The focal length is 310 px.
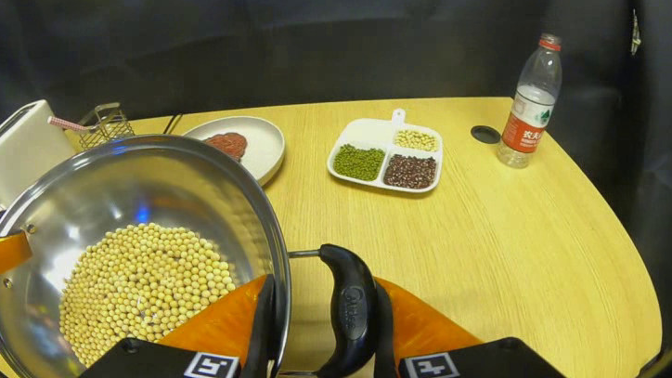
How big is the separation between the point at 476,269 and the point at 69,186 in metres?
0.420

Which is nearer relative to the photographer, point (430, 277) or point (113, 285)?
point (113, 285)

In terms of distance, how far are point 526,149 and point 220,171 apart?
41.6 centimetres

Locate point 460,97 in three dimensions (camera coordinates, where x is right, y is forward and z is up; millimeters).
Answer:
(292, 617, 229)

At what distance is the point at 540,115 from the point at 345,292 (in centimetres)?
38.8

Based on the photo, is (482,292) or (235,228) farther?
(482,292)

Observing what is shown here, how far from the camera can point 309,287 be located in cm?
30.5

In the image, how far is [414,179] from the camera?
1.297 ft

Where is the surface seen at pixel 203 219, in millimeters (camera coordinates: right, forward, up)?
(-99, 209, -28)

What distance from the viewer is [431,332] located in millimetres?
90

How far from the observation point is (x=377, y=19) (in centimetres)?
48.2

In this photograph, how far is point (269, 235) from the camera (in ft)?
0.470

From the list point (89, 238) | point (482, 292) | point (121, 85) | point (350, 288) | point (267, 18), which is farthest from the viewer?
point (121, 85)

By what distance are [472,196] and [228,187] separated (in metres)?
0.326

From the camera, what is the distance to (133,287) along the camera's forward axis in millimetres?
176

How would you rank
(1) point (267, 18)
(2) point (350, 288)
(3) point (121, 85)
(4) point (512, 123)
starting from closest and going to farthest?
(2) point (350, 288) < (4) point (512, 123) < (1) point (267, 18) < (3) point (121, 85)

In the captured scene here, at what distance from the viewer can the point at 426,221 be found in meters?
0.360

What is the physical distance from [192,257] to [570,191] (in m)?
0.499

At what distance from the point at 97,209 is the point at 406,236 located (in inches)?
12.94

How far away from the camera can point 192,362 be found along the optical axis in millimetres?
64

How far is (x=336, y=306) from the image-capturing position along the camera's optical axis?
11.3cm

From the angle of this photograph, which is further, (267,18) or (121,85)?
(121,85)

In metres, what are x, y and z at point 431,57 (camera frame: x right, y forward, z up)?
(0.202, 0.540, 0.302)
